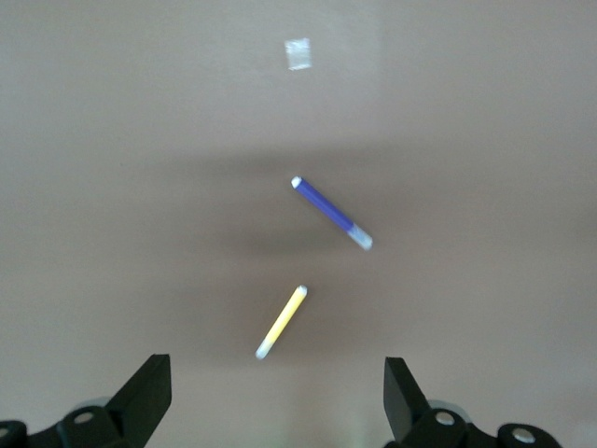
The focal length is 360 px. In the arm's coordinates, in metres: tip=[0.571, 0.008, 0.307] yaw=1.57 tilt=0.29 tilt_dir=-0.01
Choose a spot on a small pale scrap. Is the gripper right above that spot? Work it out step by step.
Small pale scrap: at (299, 47)
Spot straight below the gripper: (293, 185)
Gap right in the image ≈ 0.012 m
Gap up in the image ≈ 0.156 m
Image right, in the arm's axes = (cos(yaw), sin(yaw)) = (cos(1.57), sin(1.57)) = (0.001, 1.000)
Image up, in the arm's axes = (-sin(yaw), cos(yaw)) = (-1.000, 0.001)
Move = gap right × image right + gap up × image up = 0.012 × (0.001, 1.000) + 0.156 × (-1.000, 0.001) = (-0.156, 0.012) m
New position = tip + move = (0.571, 0.008) + (-0.156, 0.012) = (0.415, 0.020) m
Length of the move = √((-0.156)² + 0.012²) = 0.156 m
Lined up (within 0.02 m)? 0.156 ≥ 0.02, so no
